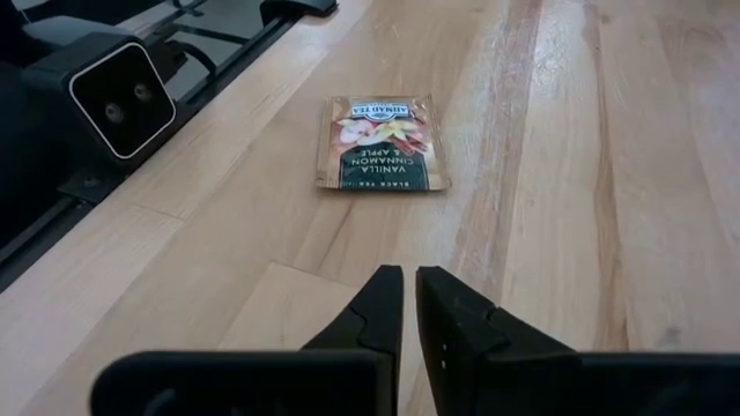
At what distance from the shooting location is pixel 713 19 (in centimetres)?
31.7

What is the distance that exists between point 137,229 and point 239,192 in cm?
4.7

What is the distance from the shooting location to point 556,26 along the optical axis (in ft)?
1.00

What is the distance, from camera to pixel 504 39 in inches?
11.33

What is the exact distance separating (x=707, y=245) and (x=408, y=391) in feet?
0.49

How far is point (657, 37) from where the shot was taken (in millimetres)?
295

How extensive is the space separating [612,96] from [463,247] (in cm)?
16.5

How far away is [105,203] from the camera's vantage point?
176 mm

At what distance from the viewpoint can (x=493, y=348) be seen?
61mm

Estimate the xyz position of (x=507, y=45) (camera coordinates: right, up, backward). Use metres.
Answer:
(0.099, 0.123, -0.281)

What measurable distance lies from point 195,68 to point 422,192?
0.17 m

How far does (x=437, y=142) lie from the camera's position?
20.8 cm

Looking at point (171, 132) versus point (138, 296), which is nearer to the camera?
point (138, 296)

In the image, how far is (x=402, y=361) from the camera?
133mm

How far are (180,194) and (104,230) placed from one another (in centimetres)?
3.5

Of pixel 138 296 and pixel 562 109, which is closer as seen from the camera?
pixel 138 296

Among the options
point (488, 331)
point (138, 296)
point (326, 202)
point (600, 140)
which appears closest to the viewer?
point (488, 331)

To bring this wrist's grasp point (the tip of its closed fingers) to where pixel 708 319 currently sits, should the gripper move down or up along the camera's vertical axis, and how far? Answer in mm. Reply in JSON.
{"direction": "down", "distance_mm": 24}

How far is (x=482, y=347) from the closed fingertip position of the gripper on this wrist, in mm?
48

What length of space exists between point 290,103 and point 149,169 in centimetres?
8.6

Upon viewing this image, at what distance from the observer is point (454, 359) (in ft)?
0.24

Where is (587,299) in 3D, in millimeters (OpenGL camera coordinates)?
(85, -35, -149)

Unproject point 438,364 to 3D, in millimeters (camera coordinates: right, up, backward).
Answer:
(14, -34, -83)

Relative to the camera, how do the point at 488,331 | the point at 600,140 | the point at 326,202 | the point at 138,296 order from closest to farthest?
the point at 488,331, the point at 138,296, the point at 326,202, the point at 600,140

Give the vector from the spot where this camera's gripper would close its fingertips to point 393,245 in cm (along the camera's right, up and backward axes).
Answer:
(-0.2, 0.3, -5.5)

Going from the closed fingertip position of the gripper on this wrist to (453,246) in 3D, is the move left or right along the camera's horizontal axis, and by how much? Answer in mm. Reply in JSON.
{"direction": "right", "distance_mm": 24}

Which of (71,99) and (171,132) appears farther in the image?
(171,132)
